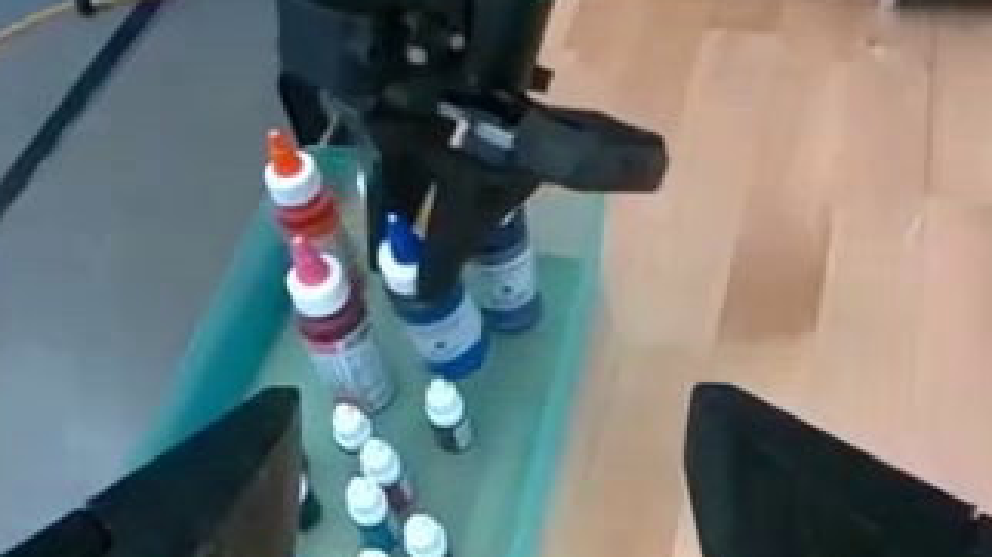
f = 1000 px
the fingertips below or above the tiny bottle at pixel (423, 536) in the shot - above
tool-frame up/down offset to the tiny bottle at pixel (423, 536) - down 207 millimetres
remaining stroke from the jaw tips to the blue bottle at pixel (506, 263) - 375 millimetres
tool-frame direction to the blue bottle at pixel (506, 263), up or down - down
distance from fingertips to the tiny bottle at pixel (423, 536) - 340 millimetres
